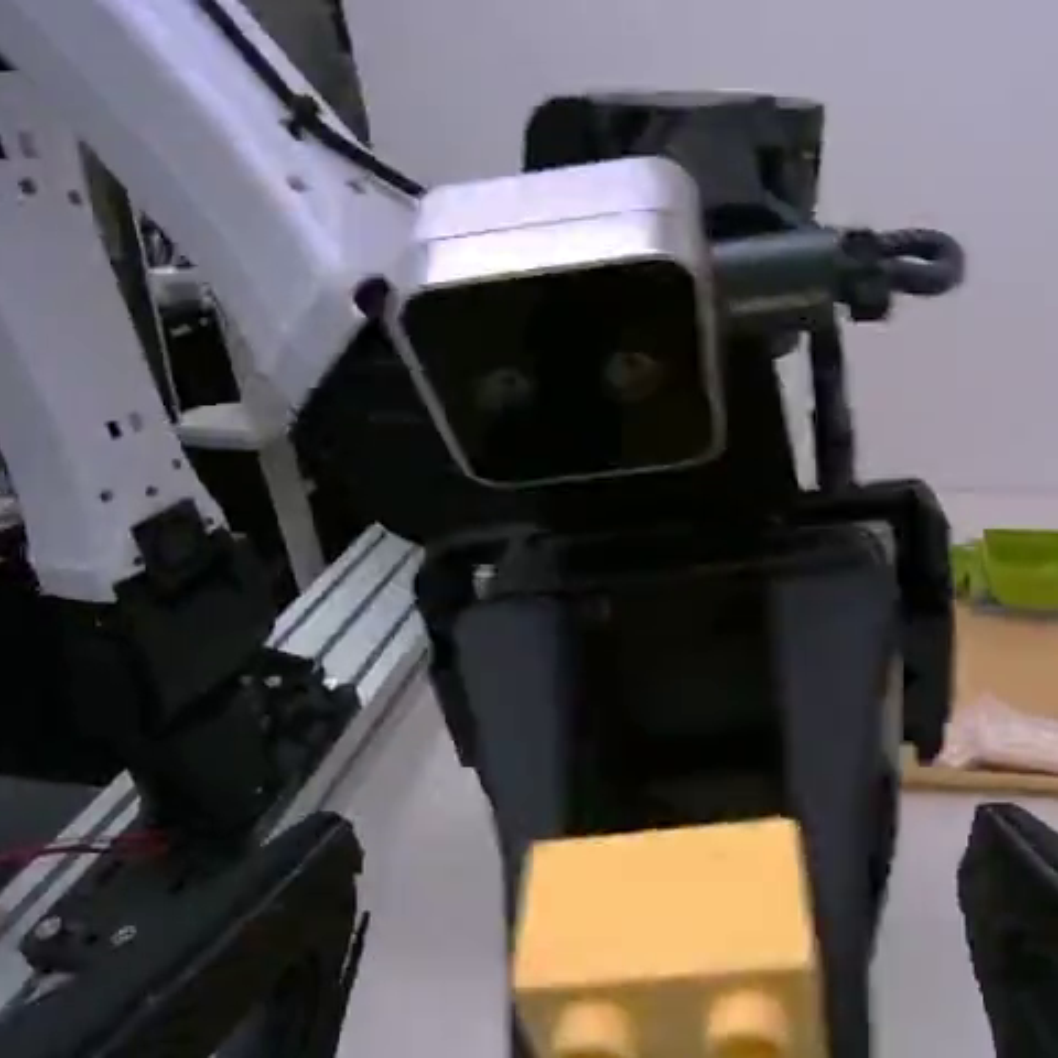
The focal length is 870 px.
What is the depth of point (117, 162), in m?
0.250
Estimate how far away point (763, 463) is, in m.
0.155
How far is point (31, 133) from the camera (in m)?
0.310
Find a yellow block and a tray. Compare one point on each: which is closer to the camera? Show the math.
Yellow block: at (664, 942), depth ≈ 8.8 cm
Tray: at (1032, 662), depth ≈ 57.7 cm
Compare the depths: 8.8 < 57.7
Closer to the camera: yellow block
